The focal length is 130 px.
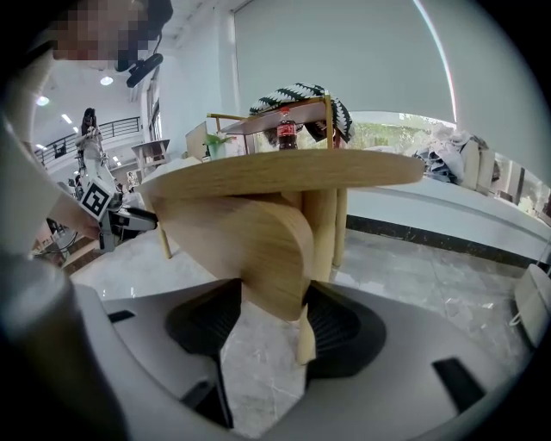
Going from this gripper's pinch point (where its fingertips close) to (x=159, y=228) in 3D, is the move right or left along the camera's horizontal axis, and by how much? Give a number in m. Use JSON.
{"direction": "left", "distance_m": 0.634}

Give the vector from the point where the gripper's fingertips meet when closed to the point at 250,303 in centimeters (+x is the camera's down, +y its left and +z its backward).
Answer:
(25.5, 8.1, -32.0)

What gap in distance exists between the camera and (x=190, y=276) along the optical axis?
54.5 cm

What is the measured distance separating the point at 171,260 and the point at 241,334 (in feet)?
2.029

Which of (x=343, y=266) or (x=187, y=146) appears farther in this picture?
(x=187, y=146)

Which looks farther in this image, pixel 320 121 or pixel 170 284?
pixel 320 121

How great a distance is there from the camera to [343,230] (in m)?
0.495

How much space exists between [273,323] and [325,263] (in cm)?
36.0

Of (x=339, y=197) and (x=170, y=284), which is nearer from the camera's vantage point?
(x=339, y=197)

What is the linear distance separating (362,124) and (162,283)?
161.3 cm

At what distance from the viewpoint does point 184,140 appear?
1.541m

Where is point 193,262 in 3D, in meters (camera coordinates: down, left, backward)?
(0.236, 0.446, -0.637)

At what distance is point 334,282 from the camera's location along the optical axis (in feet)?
1.548

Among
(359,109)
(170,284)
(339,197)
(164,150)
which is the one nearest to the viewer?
(339,197)

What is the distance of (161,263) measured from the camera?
62.7cm

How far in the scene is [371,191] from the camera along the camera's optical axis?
63.4 centimetres

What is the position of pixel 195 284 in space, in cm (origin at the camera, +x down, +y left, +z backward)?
(29.4, 35.3, -50.3)

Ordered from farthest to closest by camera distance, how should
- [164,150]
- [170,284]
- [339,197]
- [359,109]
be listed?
1. [164,150]
2. [359,109]
3. [170,284]
4. [339,197]

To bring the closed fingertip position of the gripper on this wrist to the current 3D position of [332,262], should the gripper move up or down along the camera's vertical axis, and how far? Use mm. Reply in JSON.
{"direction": "down", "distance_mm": 143}

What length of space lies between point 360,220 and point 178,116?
2.670 m

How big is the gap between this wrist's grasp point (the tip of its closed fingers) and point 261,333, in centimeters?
37.3

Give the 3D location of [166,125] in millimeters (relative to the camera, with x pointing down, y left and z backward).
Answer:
(-1861, 2117, -1790)

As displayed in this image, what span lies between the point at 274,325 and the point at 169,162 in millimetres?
2411

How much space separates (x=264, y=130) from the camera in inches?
32.04

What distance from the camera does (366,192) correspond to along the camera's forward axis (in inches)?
25.78

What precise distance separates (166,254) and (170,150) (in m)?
2.557

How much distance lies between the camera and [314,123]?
25.24 inches
